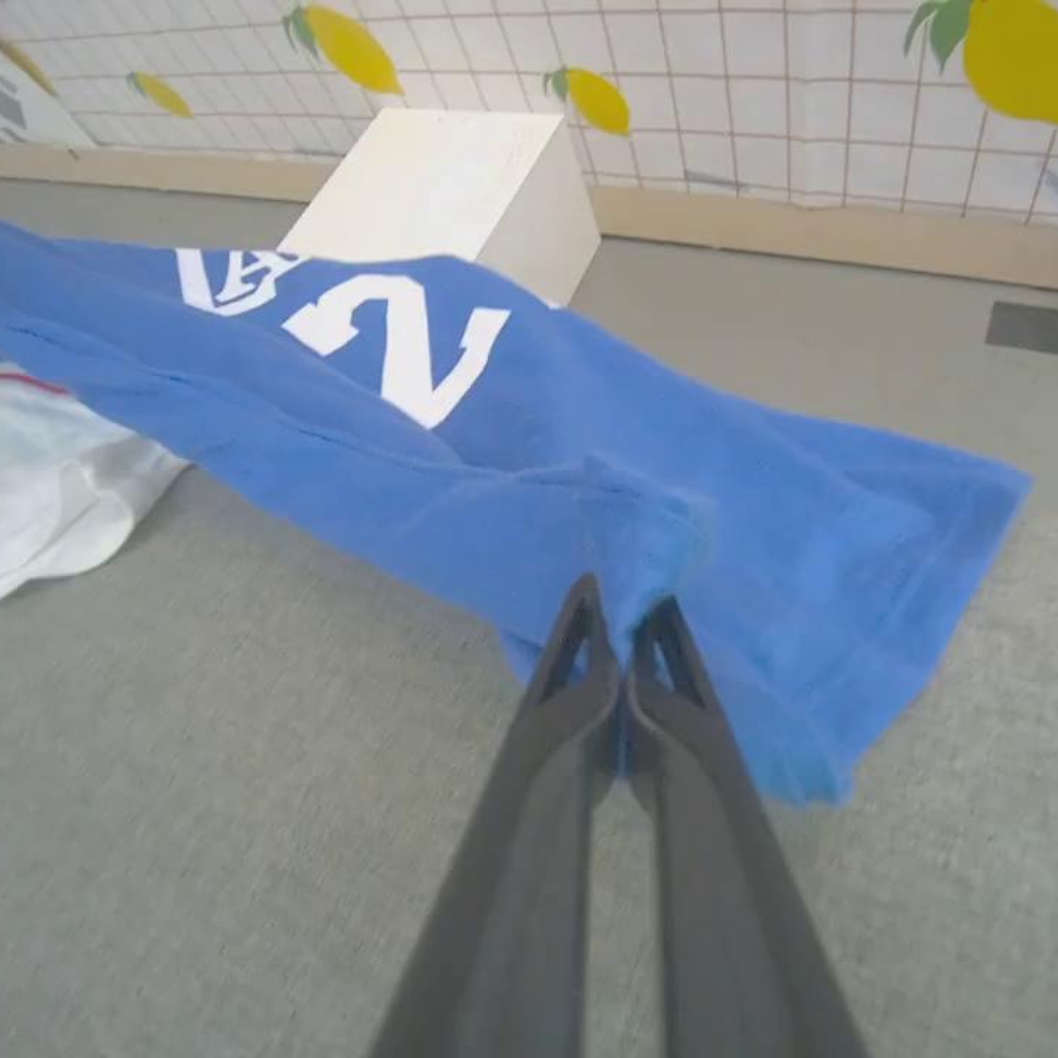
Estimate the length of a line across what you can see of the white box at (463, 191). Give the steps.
Physical span ≈ 26.6 cm
Endpoints: (336, 167), (593, 216)
Apparent span = √((593 - 336)² + (216 - 167)²) = 262 px
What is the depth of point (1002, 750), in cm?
16.1
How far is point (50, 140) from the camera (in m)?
1.076
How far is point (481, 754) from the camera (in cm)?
18.3
